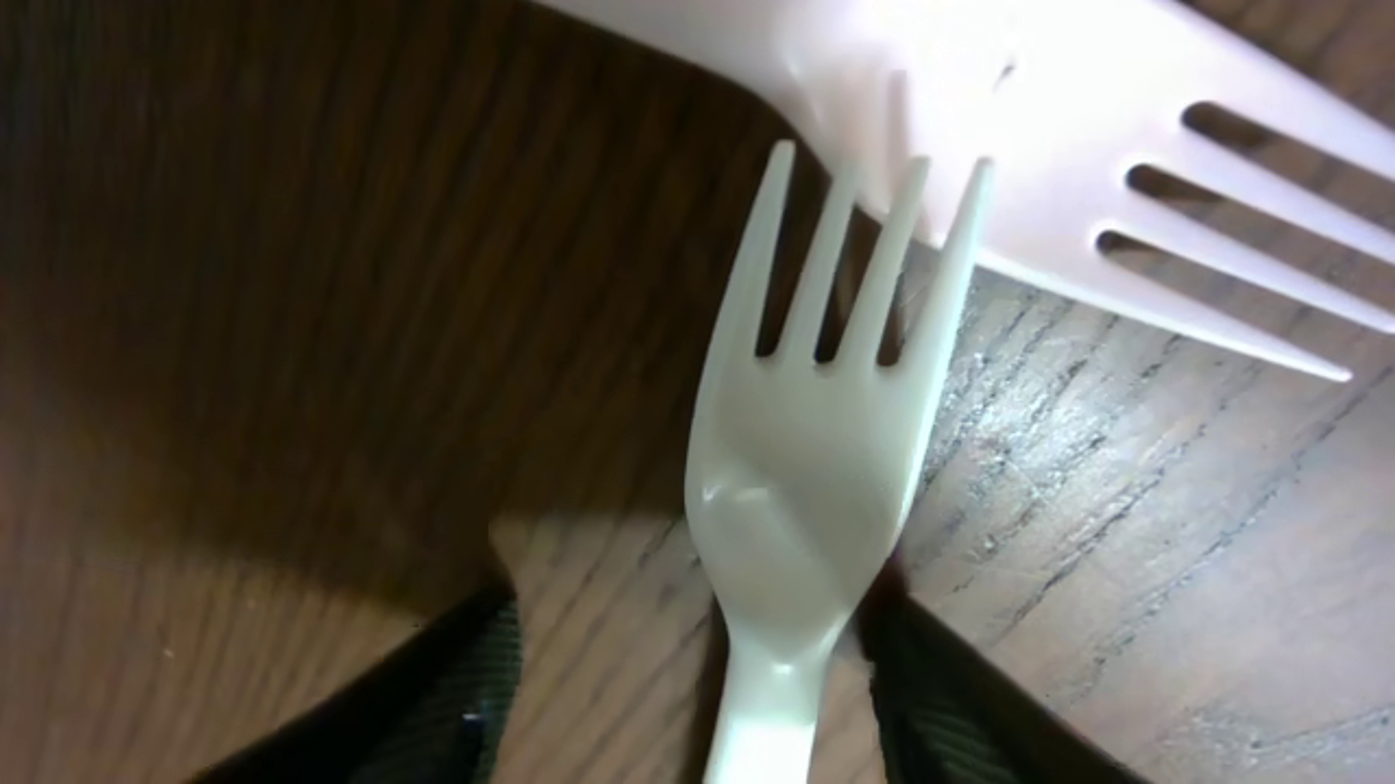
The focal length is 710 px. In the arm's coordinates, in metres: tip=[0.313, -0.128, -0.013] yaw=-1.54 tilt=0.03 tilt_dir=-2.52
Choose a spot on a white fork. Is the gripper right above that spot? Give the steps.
White fork: pixel (811, 432)
Where the gripper would land: (689, 639)
Offset right in the image ~ 0.012 m
Offset up in the image ~ 0.036 m
Image right, in the arm's axes = (cos(yaw), sin(yaw)) = (cos(-1.54), sin(-1.54)) = (0.031, -1.000)
Image up, in the arm's axes = (-sin(yaw), cos(yaw)) = (1.000, 0.031)
Move = offset right * image right + offset up * image up = 0.012 * (0.031, -1.000) + 0.036 * (1.000, 0.031) = (0.036, -0.011) m
New position = tip + move = (0.313, -0.128) + (0.036, -0.011) = (0.349, -0.139) m
Length of the move = sqrt(0.036**2 + (-0.011)**2) = 0.038 m
Lined up (within 0.02 m)? 0.038 >= 0.02, so no
